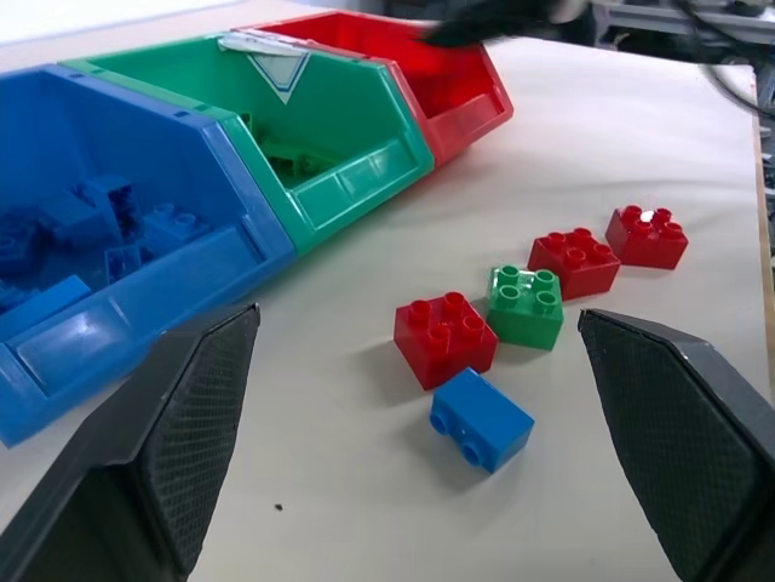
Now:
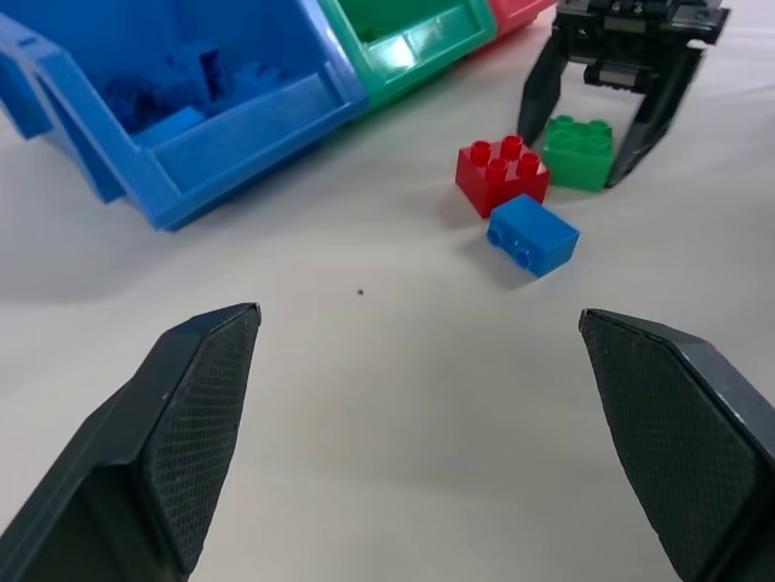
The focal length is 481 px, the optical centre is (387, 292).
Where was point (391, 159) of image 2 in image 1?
[323, 310]
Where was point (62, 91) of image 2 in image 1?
out of view
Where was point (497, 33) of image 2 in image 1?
[434, 165]
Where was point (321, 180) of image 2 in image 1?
hidden
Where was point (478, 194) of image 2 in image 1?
[419, 364]
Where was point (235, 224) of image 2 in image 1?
hidden
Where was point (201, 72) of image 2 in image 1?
[110, 208]
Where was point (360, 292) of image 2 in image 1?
[277, 507]
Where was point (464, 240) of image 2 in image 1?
[404, 422]
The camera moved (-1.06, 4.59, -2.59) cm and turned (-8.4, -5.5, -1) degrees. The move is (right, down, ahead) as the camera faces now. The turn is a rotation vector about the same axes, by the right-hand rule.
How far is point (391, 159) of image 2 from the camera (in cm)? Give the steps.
Same point in image 1: (323, 310)
Lens distortion: small
Without the rotation = (323, 310) rotated by (8.4, 5.5, 1) degrees = (370, 239)
Parallax in y = 239 - 159 = 80 px
Pixels from centre = 239 - 292 = -53 px
Depth = (focal length × move down - pixels from centre × move ahead) / parallax = (481 × 4.59 - (-53) × (-2.59)) / 80 = (2207.79 - 137.27) / 80 = 2070.52 / 80 = 25.9 cm
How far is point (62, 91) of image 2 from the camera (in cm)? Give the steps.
Same point in image 1: out of view, so can't triangulate
Estimated depth ≈ 16.8 cm
